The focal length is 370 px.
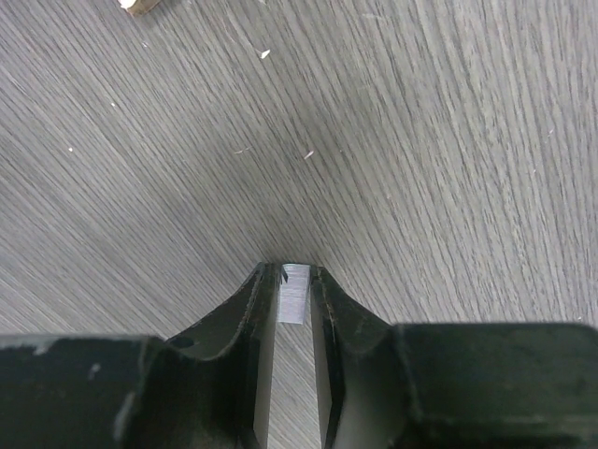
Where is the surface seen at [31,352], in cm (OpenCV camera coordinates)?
(-2.4, 1.1, 3.3)

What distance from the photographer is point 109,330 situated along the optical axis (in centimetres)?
18.3

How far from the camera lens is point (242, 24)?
4.16 inches

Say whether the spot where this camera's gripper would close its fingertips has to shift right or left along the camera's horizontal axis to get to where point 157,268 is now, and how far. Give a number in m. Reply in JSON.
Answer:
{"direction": "left", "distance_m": 0.058}

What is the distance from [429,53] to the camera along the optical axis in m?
0.11

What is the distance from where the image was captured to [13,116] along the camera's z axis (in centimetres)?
12.5

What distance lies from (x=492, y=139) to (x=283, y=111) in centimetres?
6.9

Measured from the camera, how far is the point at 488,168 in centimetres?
12.6

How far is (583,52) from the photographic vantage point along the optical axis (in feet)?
0.34

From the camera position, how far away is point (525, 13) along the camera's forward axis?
0.329 ft

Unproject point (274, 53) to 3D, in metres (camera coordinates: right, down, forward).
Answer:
(-0.008, -0.052, 0.109)

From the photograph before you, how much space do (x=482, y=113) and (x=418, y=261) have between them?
0.200ft

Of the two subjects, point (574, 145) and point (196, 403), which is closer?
point (196, 403)

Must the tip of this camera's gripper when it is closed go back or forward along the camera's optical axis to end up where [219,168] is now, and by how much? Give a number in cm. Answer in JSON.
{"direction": "back", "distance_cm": 1.8}

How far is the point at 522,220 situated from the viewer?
0.14 m

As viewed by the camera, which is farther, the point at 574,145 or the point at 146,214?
the point at 146,214

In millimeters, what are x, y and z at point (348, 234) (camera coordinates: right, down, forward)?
(19, 3, 144)

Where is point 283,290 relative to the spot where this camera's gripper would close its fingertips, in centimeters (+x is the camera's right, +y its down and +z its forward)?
(-0.4, 1.0, 1.1)

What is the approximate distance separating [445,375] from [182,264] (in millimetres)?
140

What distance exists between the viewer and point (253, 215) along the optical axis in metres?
0.14

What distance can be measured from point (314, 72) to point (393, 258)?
7.8 centimetres

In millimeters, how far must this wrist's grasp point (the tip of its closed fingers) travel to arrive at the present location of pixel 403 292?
50

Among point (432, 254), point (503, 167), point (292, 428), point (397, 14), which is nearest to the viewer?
point (397, 14)

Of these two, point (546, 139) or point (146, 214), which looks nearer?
point (546, 139)

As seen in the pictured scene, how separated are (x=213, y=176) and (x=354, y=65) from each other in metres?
0.06

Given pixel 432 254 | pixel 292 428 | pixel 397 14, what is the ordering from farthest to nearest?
1. pixel 292 428
2. pixel 432 254
3. pixel 397 14
